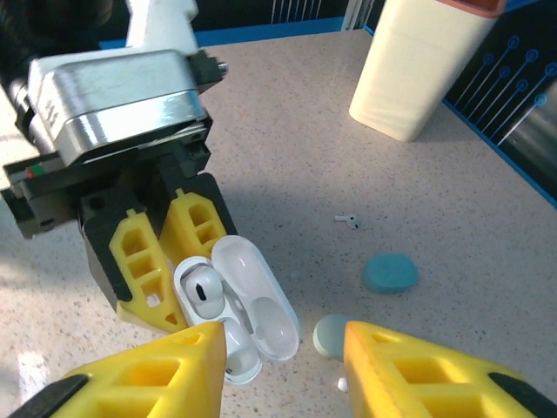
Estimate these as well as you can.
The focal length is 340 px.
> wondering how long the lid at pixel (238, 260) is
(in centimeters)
About 5.9 centimeters.
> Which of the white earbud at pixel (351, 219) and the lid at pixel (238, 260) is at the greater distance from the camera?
The white earbud.
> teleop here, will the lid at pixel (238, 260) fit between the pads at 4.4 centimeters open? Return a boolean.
True
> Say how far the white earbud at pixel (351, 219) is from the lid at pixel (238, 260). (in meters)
About 0.288 meters.
